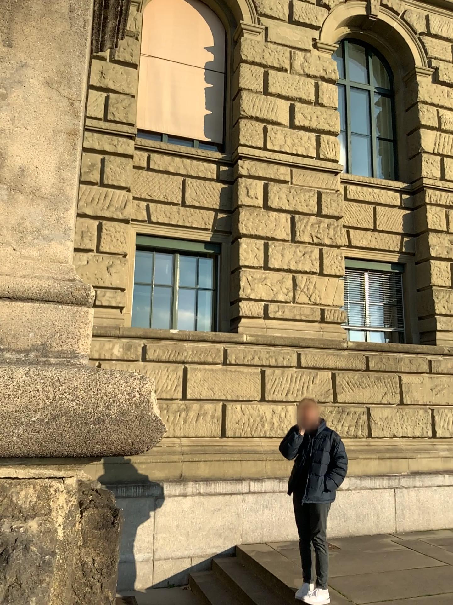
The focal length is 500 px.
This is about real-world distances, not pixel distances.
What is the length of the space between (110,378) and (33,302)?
26 cm

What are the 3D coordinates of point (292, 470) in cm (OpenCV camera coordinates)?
(66, 172, 496)

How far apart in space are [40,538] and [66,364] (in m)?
0.30

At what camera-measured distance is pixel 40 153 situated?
106cm

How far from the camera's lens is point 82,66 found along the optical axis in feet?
3.73

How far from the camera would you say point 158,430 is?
2.80 ft

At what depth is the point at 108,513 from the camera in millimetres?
985

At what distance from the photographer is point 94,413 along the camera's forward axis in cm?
81

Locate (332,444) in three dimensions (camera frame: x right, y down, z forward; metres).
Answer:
(1.03, 1.42, 4.84)

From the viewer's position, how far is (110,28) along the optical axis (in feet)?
4.92

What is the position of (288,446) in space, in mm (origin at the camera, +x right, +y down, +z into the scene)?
(618, 1491, 4984)

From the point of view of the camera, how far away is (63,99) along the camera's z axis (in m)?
1.10

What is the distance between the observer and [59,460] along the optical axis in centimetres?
92

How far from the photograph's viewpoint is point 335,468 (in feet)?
15.7

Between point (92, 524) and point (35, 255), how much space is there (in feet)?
1.76
